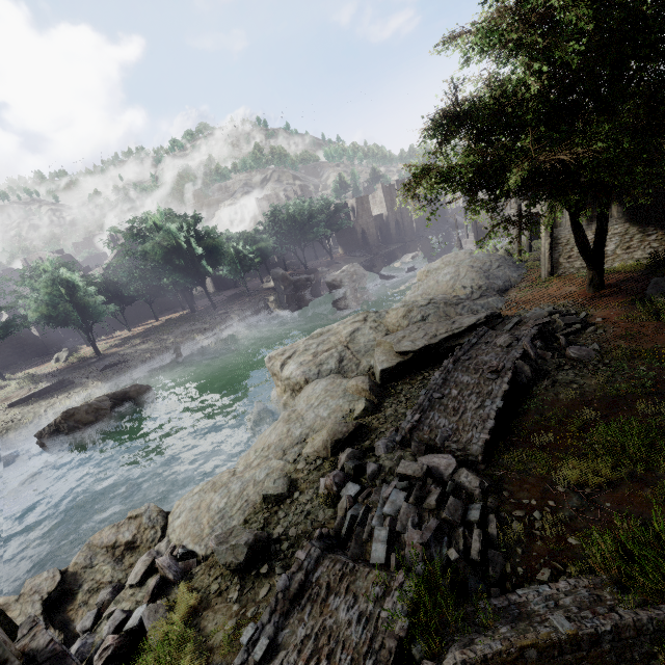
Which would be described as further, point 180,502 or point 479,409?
point 180,502

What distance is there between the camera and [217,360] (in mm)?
28156

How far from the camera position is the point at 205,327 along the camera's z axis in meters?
35.6

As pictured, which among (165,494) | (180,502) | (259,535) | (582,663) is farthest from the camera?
(165,494)

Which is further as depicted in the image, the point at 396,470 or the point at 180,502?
the point at 180,502

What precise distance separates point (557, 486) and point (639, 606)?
220 cm

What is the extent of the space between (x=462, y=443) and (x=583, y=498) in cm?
234

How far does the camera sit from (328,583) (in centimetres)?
511

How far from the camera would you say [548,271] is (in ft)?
62.8

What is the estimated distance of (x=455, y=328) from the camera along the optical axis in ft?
44.7

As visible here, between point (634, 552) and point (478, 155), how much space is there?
10.5 m

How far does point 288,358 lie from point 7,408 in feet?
72.9

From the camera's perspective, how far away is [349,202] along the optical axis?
70.8 metres

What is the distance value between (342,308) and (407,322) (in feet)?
70.3

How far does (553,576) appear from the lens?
4.47 m

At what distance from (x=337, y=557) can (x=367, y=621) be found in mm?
1107

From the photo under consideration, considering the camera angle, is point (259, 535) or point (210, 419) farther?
point (210, 419)

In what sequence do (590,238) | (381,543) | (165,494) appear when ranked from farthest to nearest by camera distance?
(590,238), (165,494), (381,543)

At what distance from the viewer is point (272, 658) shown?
440cm

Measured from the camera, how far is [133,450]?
17.0m

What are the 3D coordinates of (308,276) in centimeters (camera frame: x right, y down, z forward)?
(-360, -820, 4903)

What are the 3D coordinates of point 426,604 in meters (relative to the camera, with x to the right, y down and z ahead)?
(1.23, 3.57, 4.36)

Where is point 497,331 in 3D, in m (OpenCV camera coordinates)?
(6.13, -0.02, 12.37)
